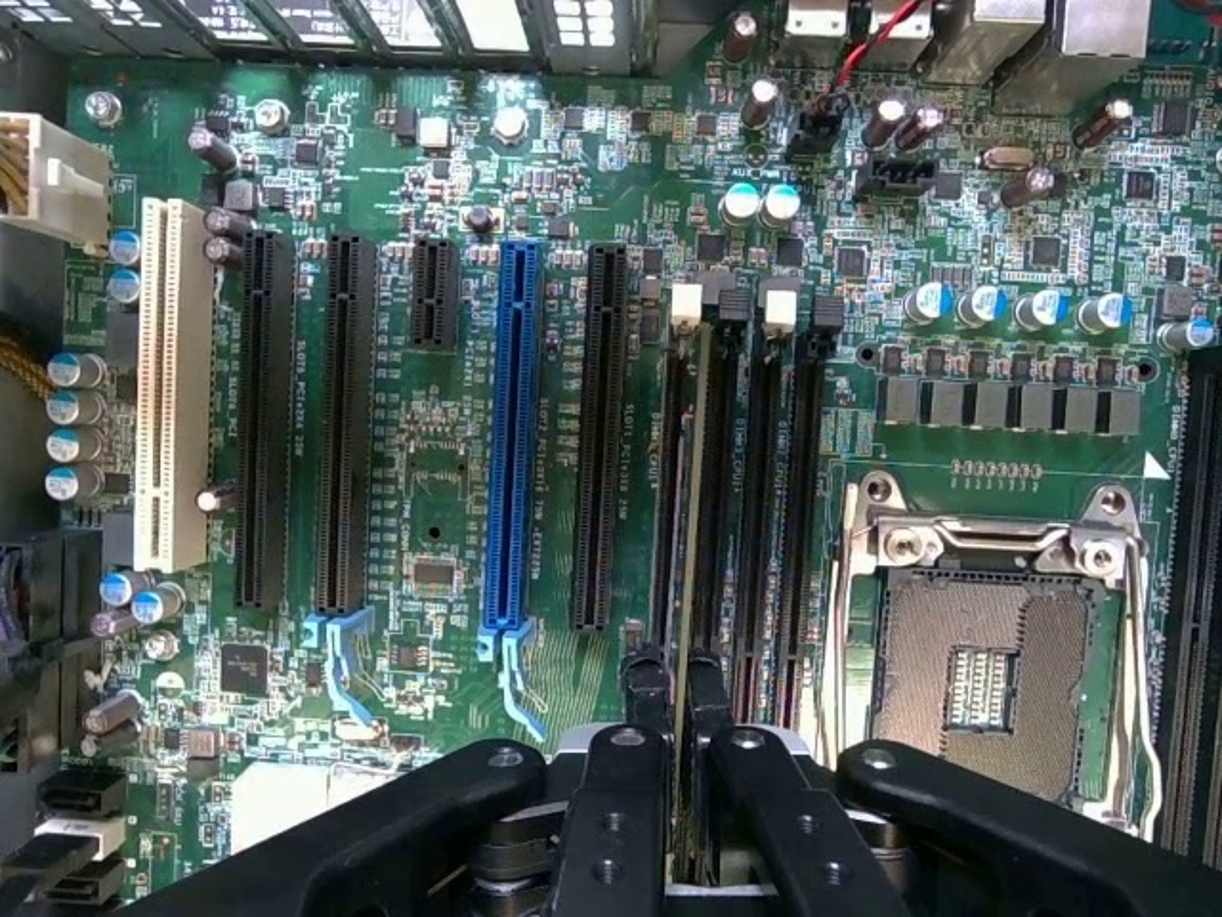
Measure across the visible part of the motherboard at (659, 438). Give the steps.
Real size ≈ 27.4 cm
Edges: (49, 475), (1189, 406)
Size in the image = √((1189 - 49)² + (475 - 406)²) = 1142 px
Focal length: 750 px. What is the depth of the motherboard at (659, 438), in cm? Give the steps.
Depth = focal length · real size / size in the image = 750 · 27.4 / 1142 = 18.0 cm
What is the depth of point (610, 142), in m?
0.180
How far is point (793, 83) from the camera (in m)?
0.176
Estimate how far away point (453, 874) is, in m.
0.095
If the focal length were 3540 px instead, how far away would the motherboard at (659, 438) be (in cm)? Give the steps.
Depth = focal length · real size / size in the image = 3540 · 27.4 / 1142 = 84.9 cm
